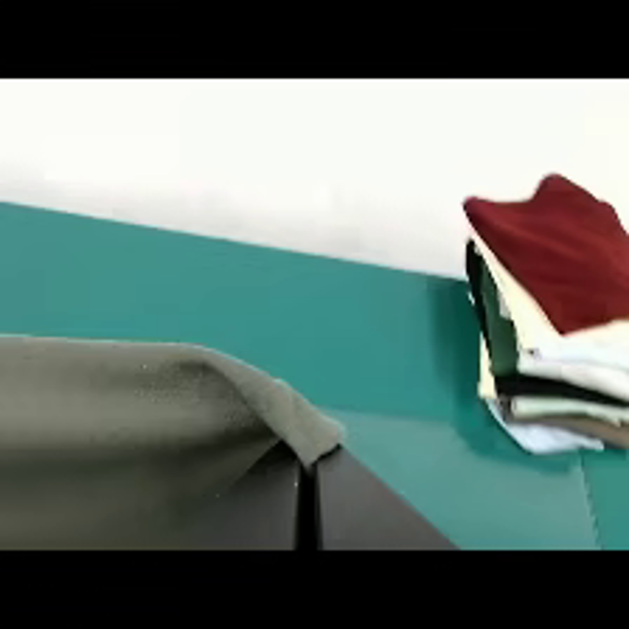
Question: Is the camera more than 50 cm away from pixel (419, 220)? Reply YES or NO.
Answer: YES

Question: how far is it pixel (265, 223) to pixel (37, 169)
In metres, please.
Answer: Roughly 0.35 m in a straight line.

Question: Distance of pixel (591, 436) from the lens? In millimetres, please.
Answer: 852 mm from the camera.

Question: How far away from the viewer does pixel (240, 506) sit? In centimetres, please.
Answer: Approximately 12 cm.

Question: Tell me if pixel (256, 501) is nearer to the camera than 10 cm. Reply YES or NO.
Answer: NO

